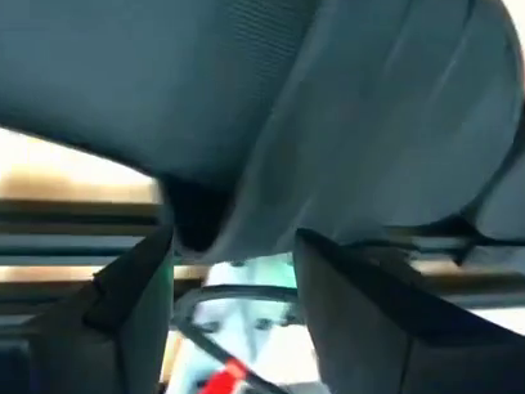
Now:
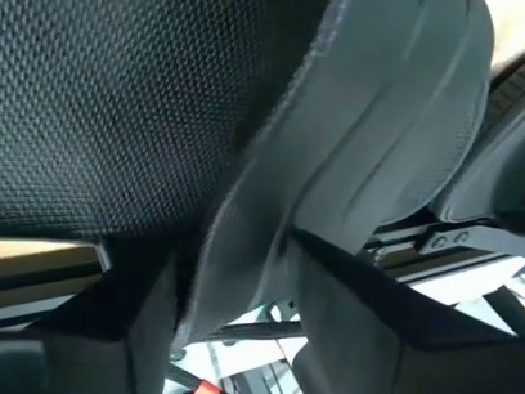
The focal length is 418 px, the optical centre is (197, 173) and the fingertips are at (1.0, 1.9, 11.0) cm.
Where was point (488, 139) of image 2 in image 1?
[524, 148]
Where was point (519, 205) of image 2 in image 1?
out of view
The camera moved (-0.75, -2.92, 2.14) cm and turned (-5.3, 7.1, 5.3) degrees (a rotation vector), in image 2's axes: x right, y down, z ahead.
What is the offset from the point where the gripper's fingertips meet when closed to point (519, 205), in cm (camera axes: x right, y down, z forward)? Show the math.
Same point in image 1: out of view, so can't triangulate
Depth ≈ 26.1 cm
Right of the camera ≈ 20.4 cm
Down from the camera ≈ 2.0 cm
Offset = (right, down, depth) − fingertips = (20.4, 2.0, 26.1) − (1.0, 1.9, 11.0) = (19.4, 0.1, 15.1) cm
Between the fingers? no
